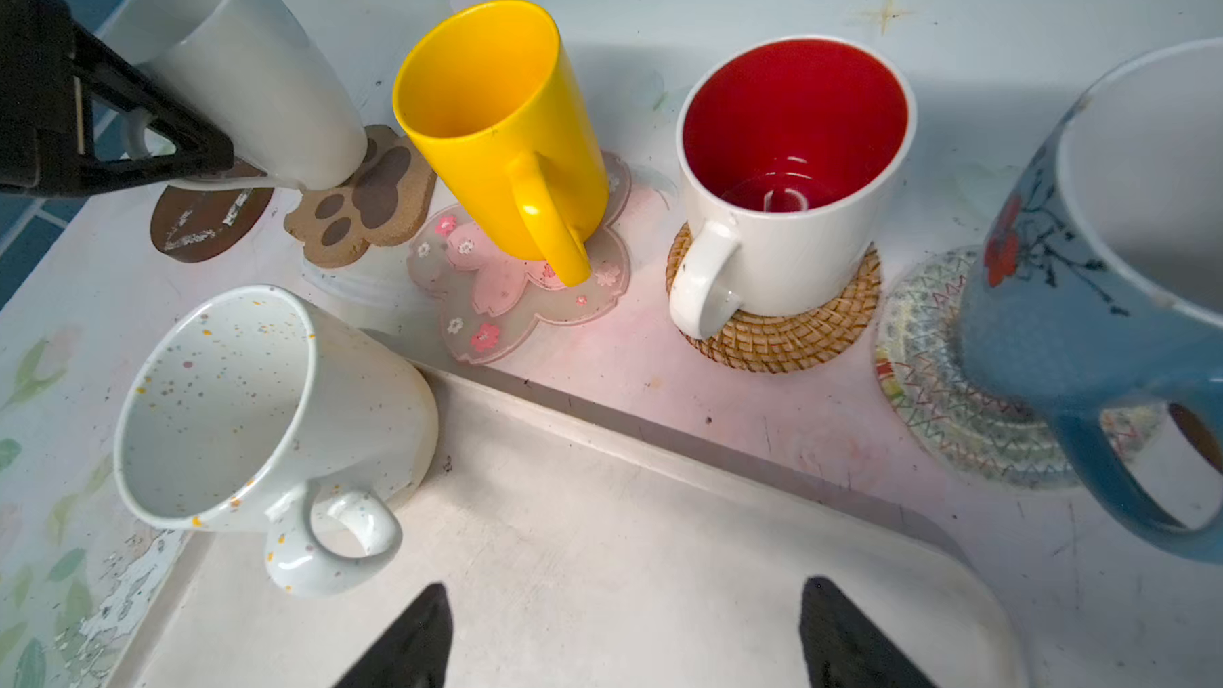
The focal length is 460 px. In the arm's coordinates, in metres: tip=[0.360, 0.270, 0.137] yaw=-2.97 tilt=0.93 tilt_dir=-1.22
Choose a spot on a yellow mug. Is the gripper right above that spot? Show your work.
Yellow mug: at (500, 129)
Where the gripper would land: (681, 586)
Offset right in the picture ≈ -0.055 m
Offset up in the picture ≈ 0.159 m
Picture right, in the arm's axes = (cos(yaw), sin(yaw)) = (cos(-2.97), sin(-2.97)) = (-0.985, -0.171)
Picture up, in the arm's axes = (-sin(yaw), cos(yaw)) = (0.171, -0.985)
Move = offset right × picture right + offset up × picture up = -0.055 × (-0.985, -0.171) + 0.159 × (0.171, -0.985) = (0.081, -0.147) m
New position = tip + move = (0.360, 0.270) + (0.081, -0.147) = (0.441, 0.123) m
Distance to move = √(0.081² + (-0.147)²) = 0.168 m
Lined up (within 0.02 m)? 0.168 ≥ 0.02, so no
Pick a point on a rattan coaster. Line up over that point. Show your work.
Rattan coaster: at (796, 338)
Where the gripper would land: (681, 586)
Offset right in the picture ≈ 0.062 m
Offset up in the picture ≈ 0.103 m
Picture right, in the arm's axes = (cos(yaw), sin(yaw)) = (cos(-2.97), sin(-2.97)) = (-0.985, -0.171)
Picture up, in the arm's axes = (-sin(yaw), cos(yaw)) = (0.171, -0.985)
Move = offset right × picture right + offset up × picture up = 0.062 × (-0.985, -0.171) + 0.103 × (0.171, -0.985) = (-0.043, -0.112) m
New position = tip + move = (0.360, 0.270) + (-0.043, -0.112) = (0.317, 0.158) m
Distance to move = √((-0.043)² + (-0.112)²) = 0.120 m
Lined up to begin with (within 0.02 m)? 0.120 ≥ 0.02, so no
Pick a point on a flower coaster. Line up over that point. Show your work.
Flower coaster: at (521, 296)
Where the gripper would land: (681, 586)
Offset right in the picture ≈ -0.088 m
Offset up in the picture ≈ 0.145 m
Picture right, in the arm's axes = (cos(yaw), sin(yaw)) = (cos(-2.97), sin(-2.97)) = (-0.985, -0.171)
Picture up, in the arm's axes = (-sin(yaw), cos(yaw)) = (0.171, -0.985)
Move = offset right × picture right + offset up × picture up = -0.088 × (-0.985, -0.171) + 0.145 × (0.171, -0.985) = (0.111, -0.128) m
New position = tip + move = (0.360, 0.270) + (0.111, -0.128) = (0.471, 0.142) m
Distance to move = √(0.111² + (-0.128)²) = 0.169 m
Lined up to begin with (within 0.02 m)? 0.169 ≥ 0.02, so no
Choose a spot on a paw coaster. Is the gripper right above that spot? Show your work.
Paw coaster: at (359, 206)
Where the gripper would land: (681, 586)
Offset right in the picture ≈ -0.225 m
Offset up in the picture ≈ 0.232 m
Picture right, in the arm's axes = (cos(yaw), sin(yaw)) = (cos(-2.97), sin(-2.97)) = (-0.985, -0.171)
Picture up, in the arm's axes = (-sin(yaw), cos(yaw)) = (0.171, -0.985)
Move = offset right × picture right + offset up × picture up = -0.225 × (-0.985, -0.171) + 0.232 × (0.171, -0.985) = (0.261, -0.190) m
New position = tip + move = (0.360, 0.270) + (0.261, -0.190) = (0.621, 0.080) m
Distance to move = √(0.261² + (-0.190)²) = 0.323 m
Lined up (within 0.02 m)? 0.323 ≥ 0.02, so no
